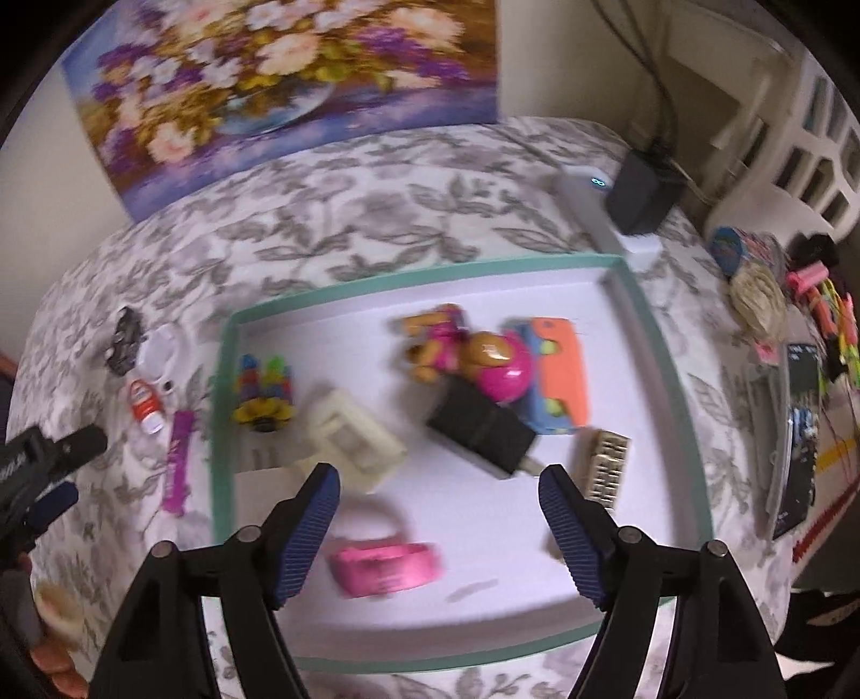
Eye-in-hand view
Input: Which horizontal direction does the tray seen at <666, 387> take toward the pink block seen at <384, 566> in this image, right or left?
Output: left
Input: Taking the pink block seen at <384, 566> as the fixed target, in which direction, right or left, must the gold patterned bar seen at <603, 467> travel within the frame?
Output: left
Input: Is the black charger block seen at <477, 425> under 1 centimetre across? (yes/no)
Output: no
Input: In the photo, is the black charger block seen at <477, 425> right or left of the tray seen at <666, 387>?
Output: left
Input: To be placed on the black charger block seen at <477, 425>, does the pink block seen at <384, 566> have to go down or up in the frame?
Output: up
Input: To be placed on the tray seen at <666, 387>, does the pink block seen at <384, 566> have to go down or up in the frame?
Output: up
